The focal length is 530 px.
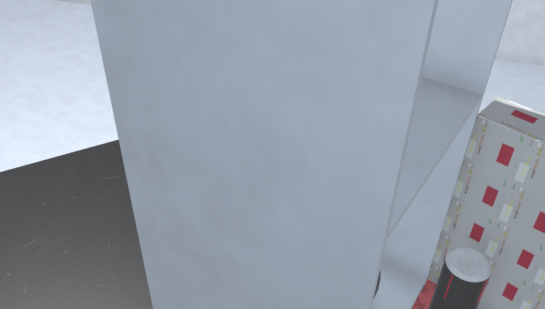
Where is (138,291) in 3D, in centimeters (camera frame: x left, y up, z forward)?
(18.9, -19.3, 74.6)

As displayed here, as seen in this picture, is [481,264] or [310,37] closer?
[310,37]

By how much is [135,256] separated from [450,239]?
45.4 cm

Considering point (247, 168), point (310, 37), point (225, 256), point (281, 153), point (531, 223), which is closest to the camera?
point (310, 37)

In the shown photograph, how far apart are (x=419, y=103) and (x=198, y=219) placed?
0.254 meters

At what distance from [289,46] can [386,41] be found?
7.0 centimetres

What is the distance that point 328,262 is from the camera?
445mm

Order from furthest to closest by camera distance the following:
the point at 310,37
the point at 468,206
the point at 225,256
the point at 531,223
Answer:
the point at 468,206 > the point at 531,223 > the point at 225,256 > the point at 310,37

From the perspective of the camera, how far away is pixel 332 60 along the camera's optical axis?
336 millimetres

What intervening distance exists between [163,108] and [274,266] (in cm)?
17.7

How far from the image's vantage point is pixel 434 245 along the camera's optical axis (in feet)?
2.330

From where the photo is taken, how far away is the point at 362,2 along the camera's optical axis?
30.4 cm

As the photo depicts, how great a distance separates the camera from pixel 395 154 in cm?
34.6

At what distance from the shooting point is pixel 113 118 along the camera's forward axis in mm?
2535

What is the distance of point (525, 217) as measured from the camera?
0.610 metres

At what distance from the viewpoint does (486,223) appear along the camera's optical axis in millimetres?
652

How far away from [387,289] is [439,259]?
85 millimetres

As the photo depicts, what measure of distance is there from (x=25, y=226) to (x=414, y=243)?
0.600 metres

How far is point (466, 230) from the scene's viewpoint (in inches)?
26.69

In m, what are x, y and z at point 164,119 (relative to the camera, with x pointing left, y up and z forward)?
(0.096, 0.031, 0.470)

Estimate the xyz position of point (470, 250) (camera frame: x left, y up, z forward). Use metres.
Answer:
(-0.239, -0.116, 0.637)
